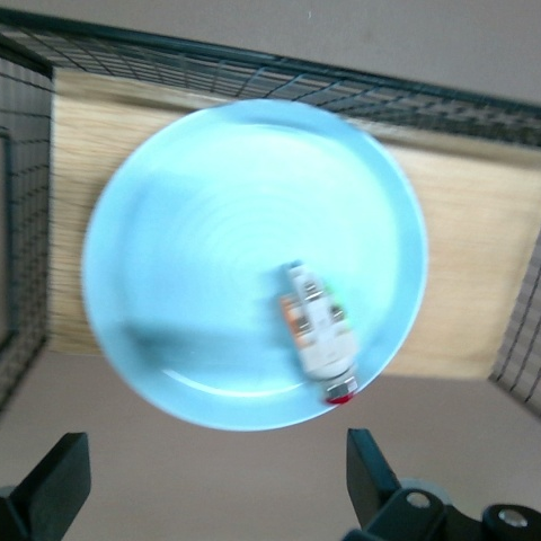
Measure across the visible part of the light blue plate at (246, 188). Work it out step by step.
Actual span ≈ 18.3 cm
Opposite edges: (109, 360), (398, 168)
Apparent span = √((398 - 109)² + (360 - 168)²) = 347 px
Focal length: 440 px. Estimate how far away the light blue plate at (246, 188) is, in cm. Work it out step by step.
Depth = focal length · actual span / apparent span = 440 · 18.3 / 347 = 23.2 cm
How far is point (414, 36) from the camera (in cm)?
37.2
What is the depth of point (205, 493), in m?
0.502
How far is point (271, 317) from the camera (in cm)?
25.2
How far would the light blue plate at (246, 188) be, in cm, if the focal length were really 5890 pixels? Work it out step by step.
Depth = focal length · actual span / apparent span = 5890 · 18.3 / 347 = 310.6 cm
